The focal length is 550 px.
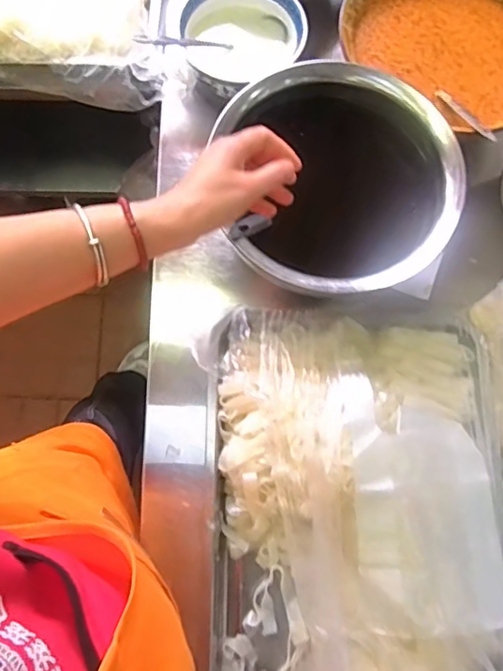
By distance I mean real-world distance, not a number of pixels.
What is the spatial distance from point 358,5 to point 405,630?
76.1 centimetres

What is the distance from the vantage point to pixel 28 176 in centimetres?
119.6

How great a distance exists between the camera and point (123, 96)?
0.763 m

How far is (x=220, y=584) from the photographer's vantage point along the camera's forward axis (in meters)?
0.642

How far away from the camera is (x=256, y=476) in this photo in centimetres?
63.0

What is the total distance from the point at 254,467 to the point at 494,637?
0.300 meters

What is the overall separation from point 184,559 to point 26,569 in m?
0.448

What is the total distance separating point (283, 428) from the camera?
2.015ft

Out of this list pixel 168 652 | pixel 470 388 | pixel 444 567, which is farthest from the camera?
pixel 470 388

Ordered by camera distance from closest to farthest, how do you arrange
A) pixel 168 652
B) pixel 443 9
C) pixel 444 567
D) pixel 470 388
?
1. pixel 168 652
2. pixel 444 567
3. pixel 470 388
4. pixel 443 9

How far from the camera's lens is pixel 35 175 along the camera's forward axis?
120.1 cm

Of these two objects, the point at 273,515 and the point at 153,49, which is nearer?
the point at 273,515

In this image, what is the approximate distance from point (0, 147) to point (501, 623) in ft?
3.905

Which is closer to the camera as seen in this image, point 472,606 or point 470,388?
point 472,606

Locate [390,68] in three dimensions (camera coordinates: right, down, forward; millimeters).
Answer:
(187, -361, 729)

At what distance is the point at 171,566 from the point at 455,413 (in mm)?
376

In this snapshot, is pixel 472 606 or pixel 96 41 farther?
pixel 96 41

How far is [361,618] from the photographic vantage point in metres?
0.613

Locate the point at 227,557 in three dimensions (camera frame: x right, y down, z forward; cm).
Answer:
(-3.0, 25.7, 65.8)

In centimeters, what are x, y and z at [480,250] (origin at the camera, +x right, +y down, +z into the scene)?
(30.7, -11.6, 75.3)

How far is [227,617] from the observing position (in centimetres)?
64.3

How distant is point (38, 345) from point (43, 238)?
3.870ft

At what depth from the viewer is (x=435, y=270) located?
737 millimetres
